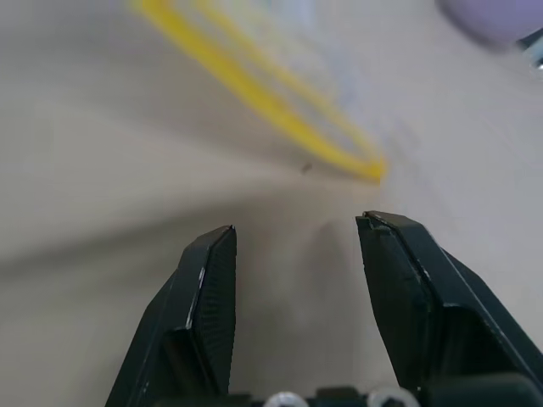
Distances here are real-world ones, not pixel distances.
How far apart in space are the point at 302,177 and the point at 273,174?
1.2 cm

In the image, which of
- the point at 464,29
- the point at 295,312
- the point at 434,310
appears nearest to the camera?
the point at 434,310

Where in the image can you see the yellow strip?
(281, 119)

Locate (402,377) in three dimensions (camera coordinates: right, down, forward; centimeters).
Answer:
(2.8, 3.7, 6.9)

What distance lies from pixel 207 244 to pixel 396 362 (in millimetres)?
49

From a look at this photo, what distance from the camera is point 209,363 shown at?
0.065 meters

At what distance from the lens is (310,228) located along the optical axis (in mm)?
116

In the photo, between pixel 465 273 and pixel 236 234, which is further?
pixel 236 234

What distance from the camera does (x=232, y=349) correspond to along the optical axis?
82mm

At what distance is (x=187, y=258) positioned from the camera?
0.075 meters

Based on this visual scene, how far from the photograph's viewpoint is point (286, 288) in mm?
99

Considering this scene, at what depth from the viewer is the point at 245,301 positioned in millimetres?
92

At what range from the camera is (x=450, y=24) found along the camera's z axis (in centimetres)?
29.9

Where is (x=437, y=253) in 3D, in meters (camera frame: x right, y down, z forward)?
(0.035, 0.010, 0.068)

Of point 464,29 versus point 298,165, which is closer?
point 298,165

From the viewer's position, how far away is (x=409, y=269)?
0.067 metres

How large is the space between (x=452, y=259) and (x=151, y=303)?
0.061m

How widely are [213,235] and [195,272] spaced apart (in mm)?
14
